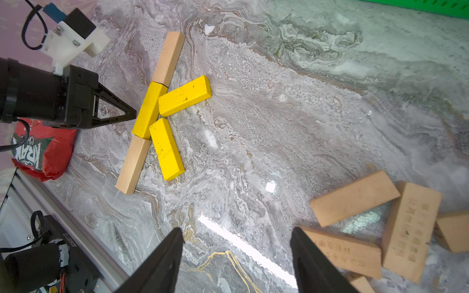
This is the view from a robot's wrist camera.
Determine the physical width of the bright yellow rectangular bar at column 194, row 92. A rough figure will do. 3 cm.
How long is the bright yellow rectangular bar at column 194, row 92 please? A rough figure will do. 9 cm.
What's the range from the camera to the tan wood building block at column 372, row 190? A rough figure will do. 16 cm.
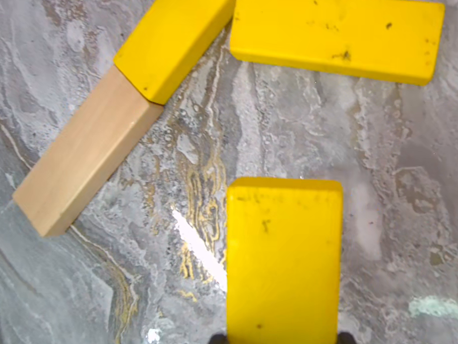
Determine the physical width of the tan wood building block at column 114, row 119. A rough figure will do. 3 cm.
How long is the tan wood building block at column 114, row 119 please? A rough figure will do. 9 cm.
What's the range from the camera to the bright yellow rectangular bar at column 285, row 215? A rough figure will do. 9 cm.
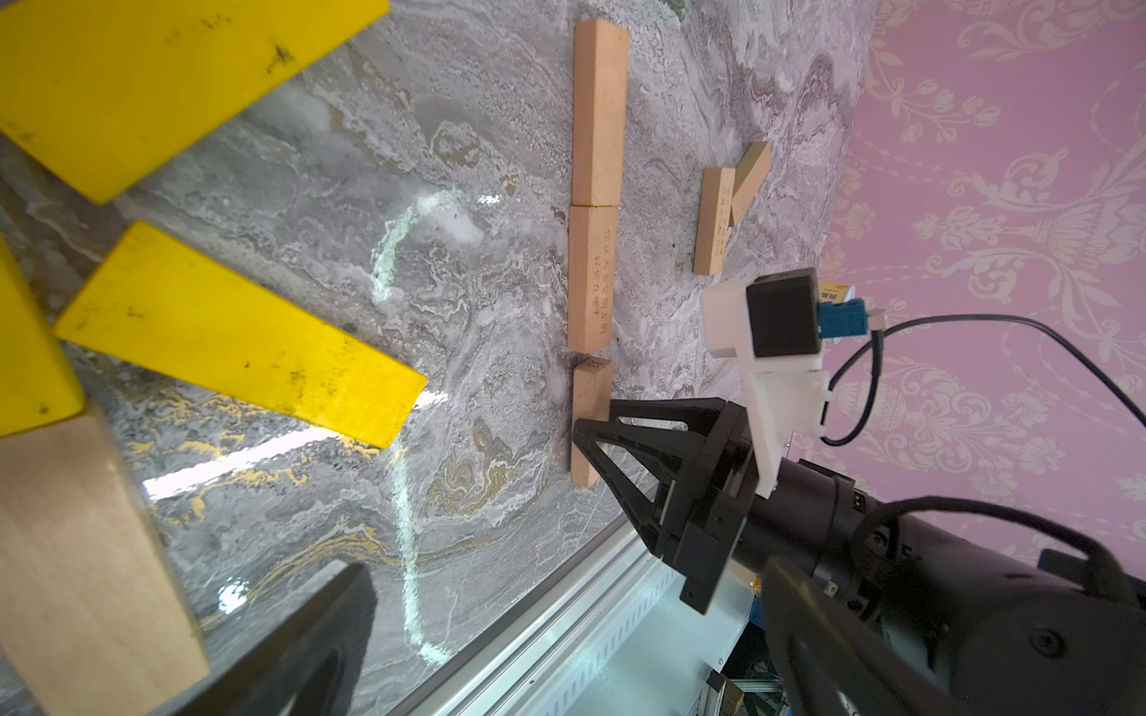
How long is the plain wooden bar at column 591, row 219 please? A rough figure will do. 7 cm.
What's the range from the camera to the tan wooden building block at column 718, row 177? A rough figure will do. 30 cm.
